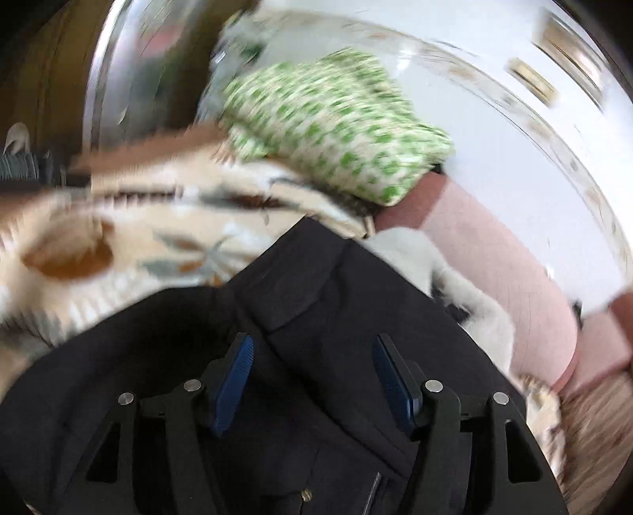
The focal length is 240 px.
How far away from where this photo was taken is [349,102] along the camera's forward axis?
0.402 metres

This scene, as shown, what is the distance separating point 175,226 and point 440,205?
0.498 meters

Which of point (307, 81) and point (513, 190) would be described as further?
point (513, 190)

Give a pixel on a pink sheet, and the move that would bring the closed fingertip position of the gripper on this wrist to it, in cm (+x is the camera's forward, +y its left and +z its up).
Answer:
(494, 253), offset (29.9, -39.9, 7.9)

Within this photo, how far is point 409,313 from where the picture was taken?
0.214 meters

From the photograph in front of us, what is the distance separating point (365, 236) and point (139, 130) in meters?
0.890

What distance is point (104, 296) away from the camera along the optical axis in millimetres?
167

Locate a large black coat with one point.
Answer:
[300, 300]

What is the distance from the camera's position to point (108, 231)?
204mm

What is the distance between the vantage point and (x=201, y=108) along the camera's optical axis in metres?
0.691

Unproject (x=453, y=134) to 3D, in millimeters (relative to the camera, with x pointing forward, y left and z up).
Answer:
(563, -428, 420)

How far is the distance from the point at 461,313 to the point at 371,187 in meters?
0.274

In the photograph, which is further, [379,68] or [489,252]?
[379,68]

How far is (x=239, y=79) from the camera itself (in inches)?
18.67

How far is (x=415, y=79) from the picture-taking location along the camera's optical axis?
21.11 inches

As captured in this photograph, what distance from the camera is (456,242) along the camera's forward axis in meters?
0.448

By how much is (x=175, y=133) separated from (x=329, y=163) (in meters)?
0.386

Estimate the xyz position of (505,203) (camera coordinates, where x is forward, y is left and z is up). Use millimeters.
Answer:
(559, -597, 217)

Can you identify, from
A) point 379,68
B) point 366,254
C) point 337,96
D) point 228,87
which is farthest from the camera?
point 379,68
